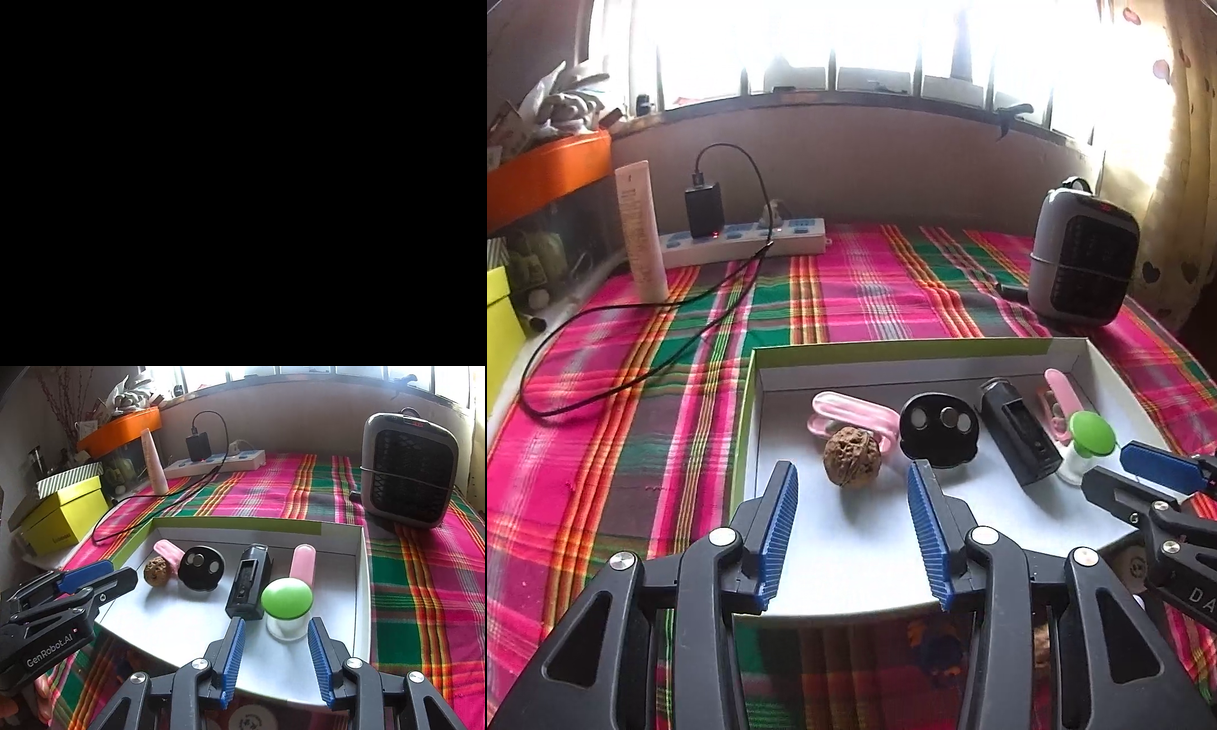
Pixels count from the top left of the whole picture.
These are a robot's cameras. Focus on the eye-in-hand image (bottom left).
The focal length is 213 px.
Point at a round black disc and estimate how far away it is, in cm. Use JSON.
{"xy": [202, 568], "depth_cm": 18.2}
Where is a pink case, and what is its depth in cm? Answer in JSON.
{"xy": [303, 560], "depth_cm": 16.4}
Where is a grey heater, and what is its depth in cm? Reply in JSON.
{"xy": [409, 471], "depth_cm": 17.7}
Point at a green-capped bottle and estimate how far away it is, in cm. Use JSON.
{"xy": [286, 605], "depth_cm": 13.0}
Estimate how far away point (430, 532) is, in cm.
21.7
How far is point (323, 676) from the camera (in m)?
0.08
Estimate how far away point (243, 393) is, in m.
0.41
